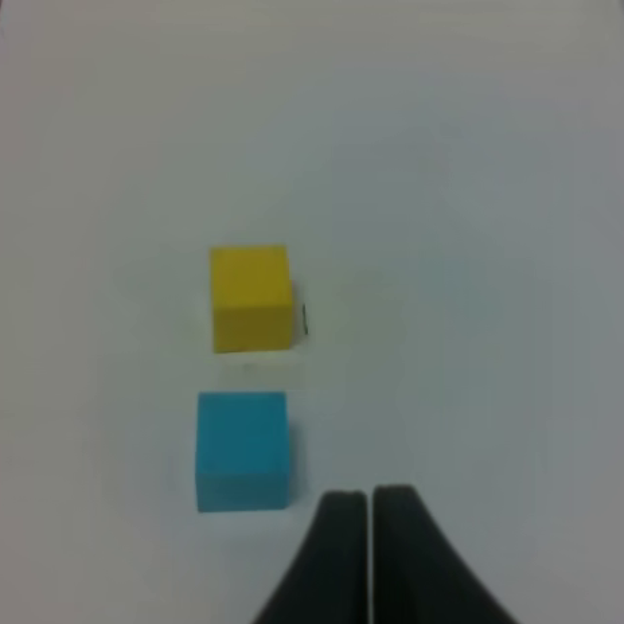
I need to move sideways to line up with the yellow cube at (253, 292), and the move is 4cm left.
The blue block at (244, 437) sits 34cm from the camera.
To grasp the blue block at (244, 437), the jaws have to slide left.
